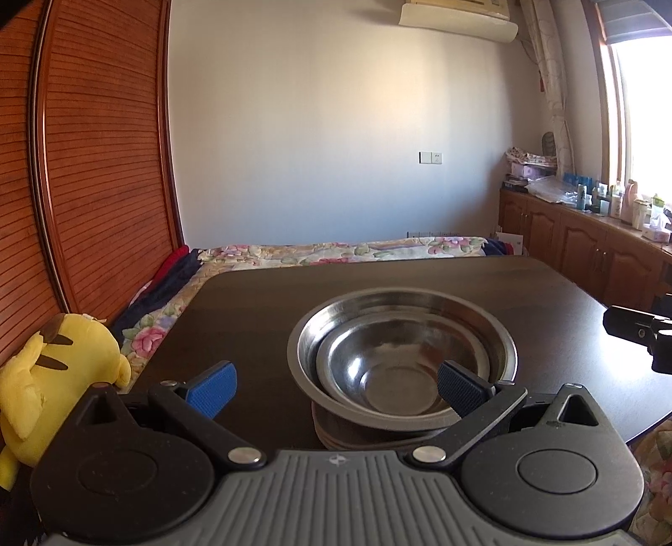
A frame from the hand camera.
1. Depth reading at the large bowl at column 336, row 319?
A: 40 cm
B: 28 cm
B
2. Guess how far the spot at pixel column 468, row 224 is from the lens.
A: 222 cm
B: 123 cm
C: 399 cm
A
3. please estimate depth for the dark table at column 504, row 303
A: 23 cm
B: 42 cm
B
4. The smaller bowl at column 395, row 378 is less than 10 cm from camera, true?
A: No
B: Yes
A
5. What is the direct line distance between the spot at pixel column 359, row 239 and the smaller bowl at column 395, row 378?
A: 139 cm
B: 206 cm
B
